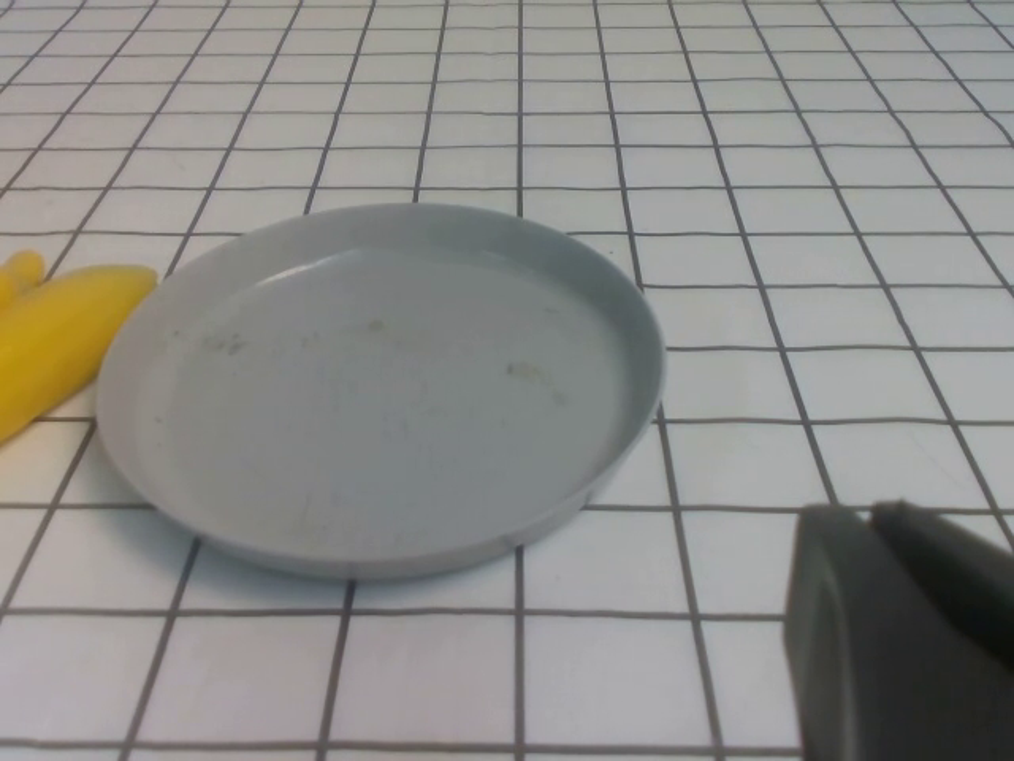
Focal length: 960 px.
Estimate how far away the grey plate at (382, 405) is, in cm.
32.6
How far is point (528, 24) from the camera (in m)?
0.658
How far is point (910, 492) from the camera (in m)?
0.322
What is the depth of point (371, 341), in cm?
37.6
